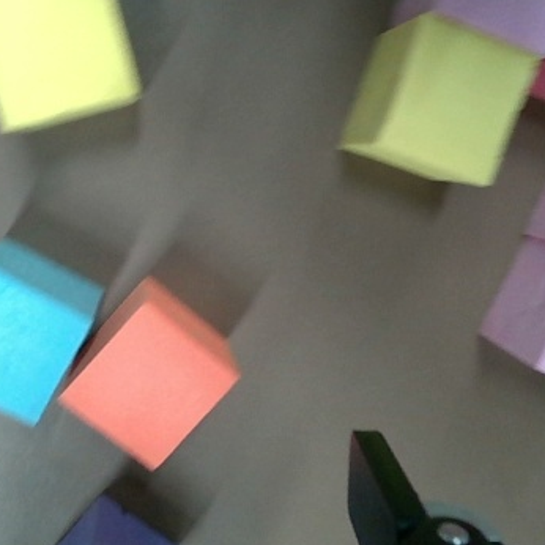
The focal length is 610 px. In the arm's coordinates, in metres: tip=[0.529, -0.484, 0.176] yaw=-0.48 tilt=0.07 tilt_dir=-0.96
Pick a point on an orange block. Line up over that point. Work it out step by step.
Orange block: pixel (150, 372)
Where the gripper would land: (171, 332)
Gap right in the image: about -0.010 m
Gap up in the image: about -0.019 m
Image right, in the arm's axes = (cos(yaw), sin(yaw)) = (cos(-0.48), sin(-0.48)) = (0.887, -0.462)
Image up, in the arm's axes = (-sin(yaw), cos(yaw)) = (0.462, 0.887)
Move = gap right * image right + gap up * image up = -0.010 * (0.887, -0.462) + (-0.019) * (0.462, 0.887) = (-0.018, -0.012) m
New position = tip + move = (0.529, -0.484) + (-0.018, -0.012) = (0.511, -0.496) m
Distance to move = sqrt((-0.018)^2 + (-0.012)^2) = 0.022 m
Lined up before moving (within 0.02 m)? 0.022 >= 0.02, so no
